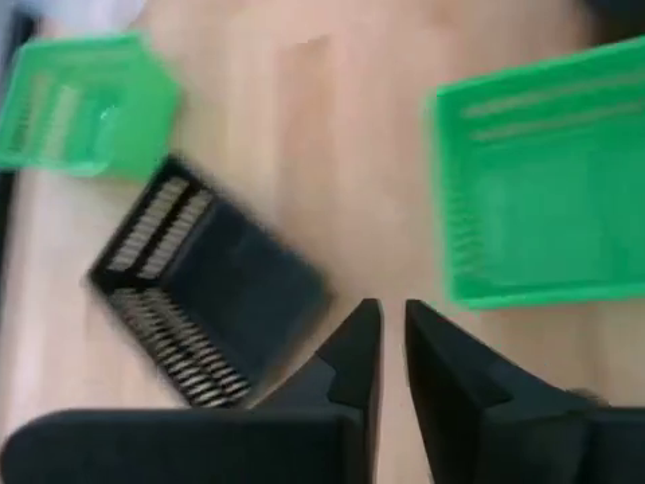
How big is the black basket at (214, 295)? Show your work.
True size: about 14.4 cm
Opposite edges: (118, 228), (279, 358)
Size in pixels = sqrt((279 - 118)^2 + (358 - 228)^2) = 207 px
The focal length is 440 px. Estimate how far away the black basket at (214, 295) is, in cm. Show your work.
Depth = focal length * true size / size in pixels = 440 * 14.4 / 207 = 30.6 cm
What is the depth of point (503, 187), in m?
0.265
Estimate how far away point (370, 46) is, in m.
0.322
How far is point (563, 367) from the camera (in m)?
0.236
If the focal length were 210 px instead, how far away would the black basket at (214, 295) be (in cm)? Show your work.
Depth = focal length * true size / size in pixels = 210 * 14.4 / 207 = 14.6 cm
